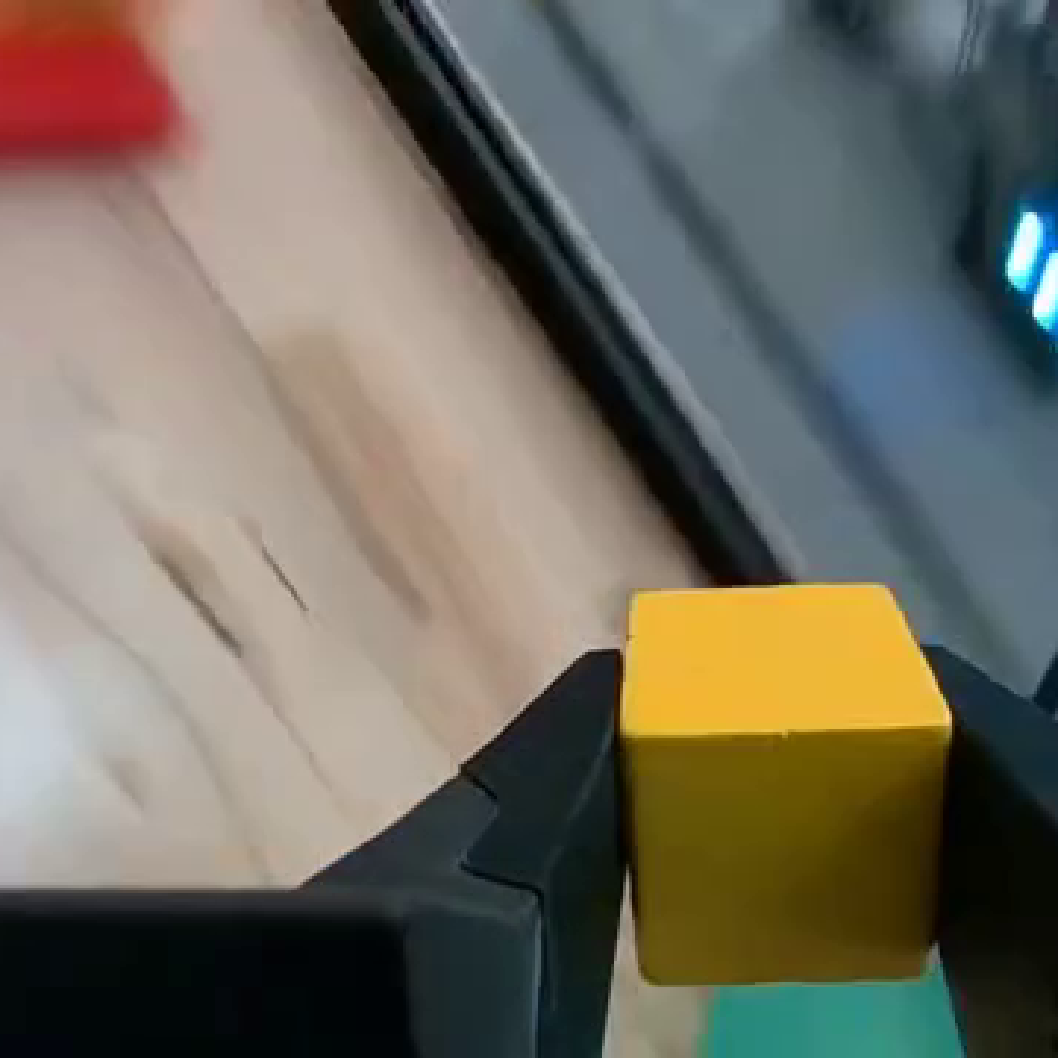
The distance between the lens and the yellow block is 3 in.
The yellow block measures 1 in across.
